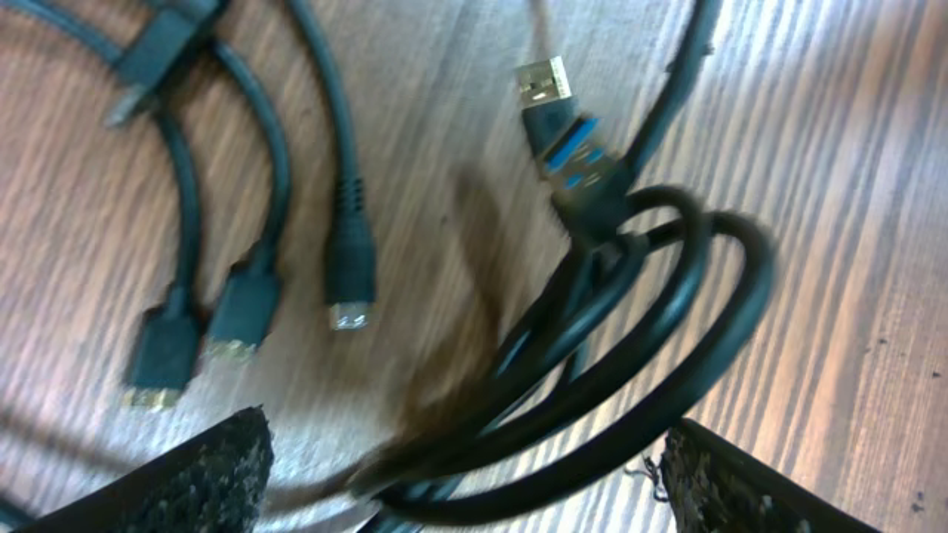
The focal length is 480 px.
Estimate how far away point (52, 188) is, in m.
0.130
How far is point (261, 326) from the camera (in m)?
0.137
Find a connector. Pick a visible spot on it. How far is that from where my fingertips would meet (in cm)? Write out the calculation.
Where the fingertips would meet: at (470, 437), depth ≈ 9.5 cm
Connector: at (239, 330), depth ≈ 13.4 cm
Forward = object depth − fingertip depth = 13.4 − 9.5 = 3.9 cm
Right of the fingertips ≈ -6.5 cm
Down from the fingertips ≈ -1.6 cm
Distance = √(forward² + right² + down²) = √(3.9² + (-6.5)² + (-1.6)²) = 7.7 cm
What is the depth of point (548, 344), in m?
0.104
